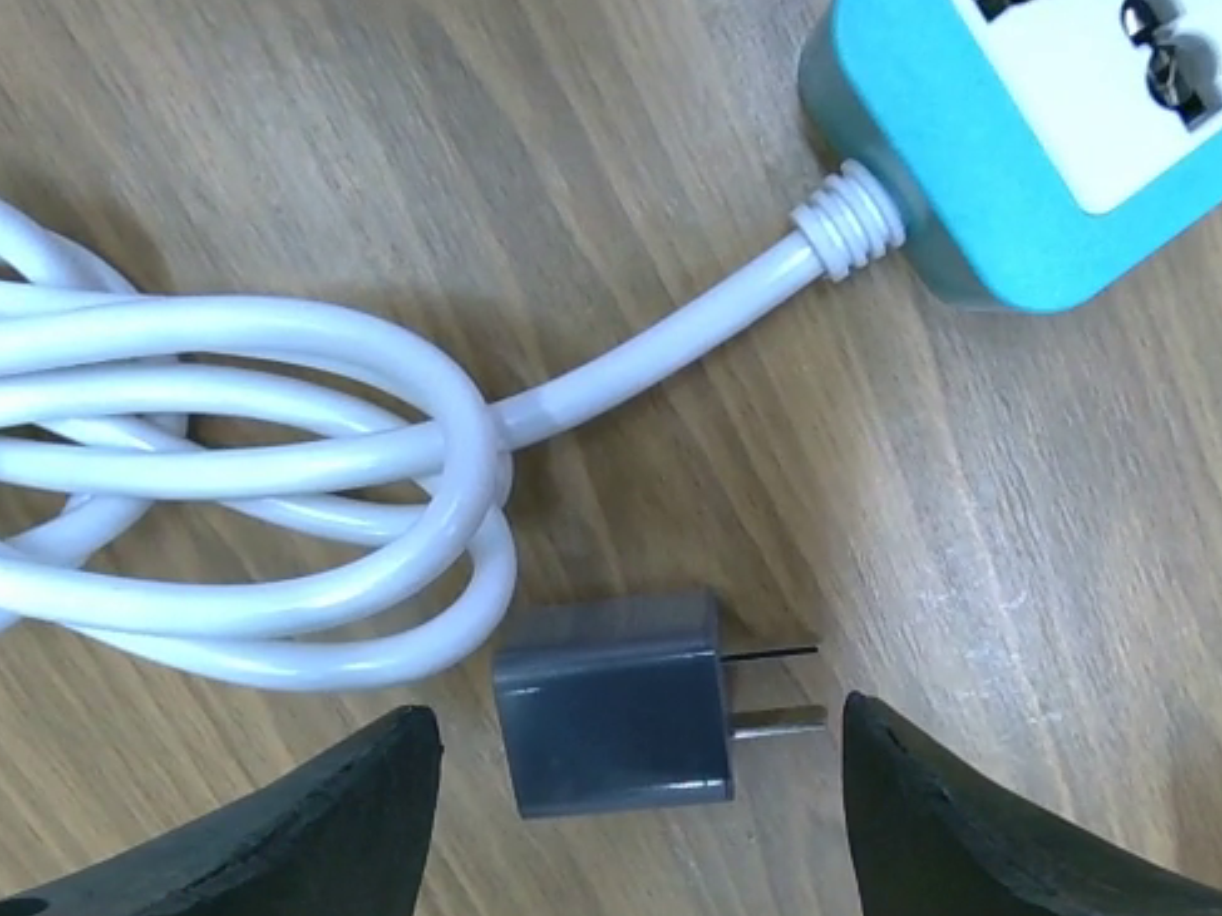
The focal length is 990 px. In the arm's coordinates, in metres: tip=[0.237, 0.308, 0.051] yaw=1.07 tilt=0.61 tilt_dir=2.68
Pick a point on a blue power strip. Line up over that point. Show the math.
Blue power strip: pixel (1070, 111)
Where the gripper would land: (637, 722)
Offset right in the picture ~ 0.053 m
Offset up in the picture ~ 0.080 m
Picture right, in the arm's axes = (cos(yaw), sin(yaw)) = (cos(1.07), sin(1.07)) = (0.480, 0.877)
Picture up, in the arm's axes = (-sin(yaw), cos(yaw)) = (-0.877, 0.480)
Move = offset right * picture right + offset up * picture up = 0.053 * (0.480, 0.877) + 0.080 * (-0.877, 0.480) = (-0.045, 0.085) m
New position = tip + move = (0.237, 0.308) + (-0.045, 0.085) = (0.192, 0.393) m
Length of the move = sqrt((-0.045)**2 + 0.085**2) = 0.096 m
Already lined up (within 0.02 m)? 0.096 >= 0.02, so no
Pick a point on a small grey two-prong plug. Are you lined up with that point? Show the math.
Small grey two-prong plug: pixel (618, 701)
Where the gripper would land: (637, 722)
Offset right in the picture ~ -0.002 m
Offset up in the picture ~ 0.004 m
Picture right, in the arm's axes = (cos(yaw), sin(yaw)) = (cos(1.07), sin(1.07)) = (0.480, 0.877)
Picture up, in the arm's axes = (-sin(yaw), cos(yaw)) = (-0.877, 0.480)
Move = offset right * picture right + offset up * picture up = -0.002 * (0.480, 0.877) + 0.004 * (-0.877, 0.480) = (-0.004, 0.000) m
New position = tip + move = (0.237, 0.308) + (-0.004, 0.000) = (0.233, 0.308) m
Length of the move = sqrt((-0.004)**2 + 0.000**2) = 0.004 m
Lined up (within 0.02 m)? 0.004 < 0.02, so yes
